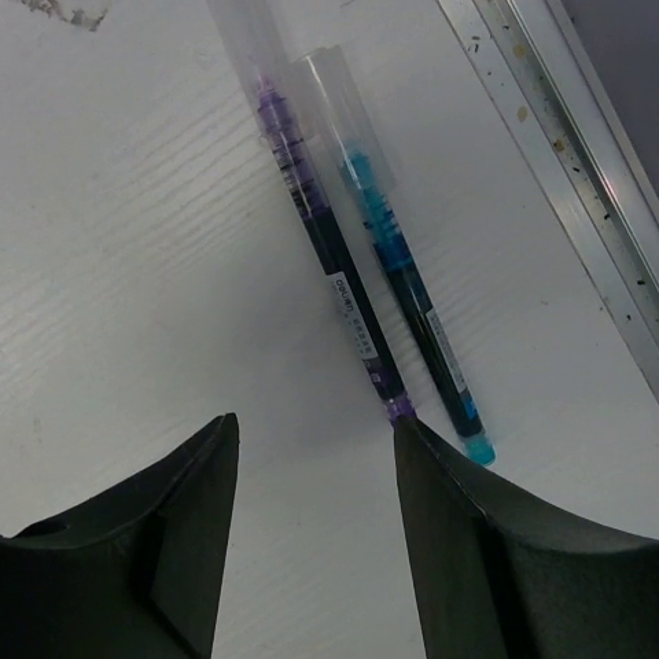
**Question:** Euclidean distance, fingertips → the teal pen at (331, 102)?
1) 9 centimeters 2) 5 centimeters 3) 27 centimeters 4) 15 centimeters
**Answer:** 1

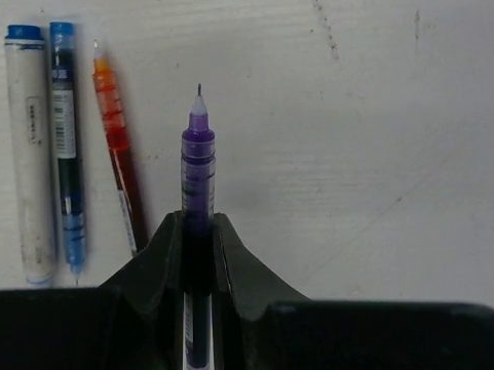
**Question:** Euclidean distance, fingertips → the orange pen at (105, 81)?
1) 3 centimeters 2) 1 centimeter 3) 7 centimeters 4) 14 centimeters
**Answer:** 3

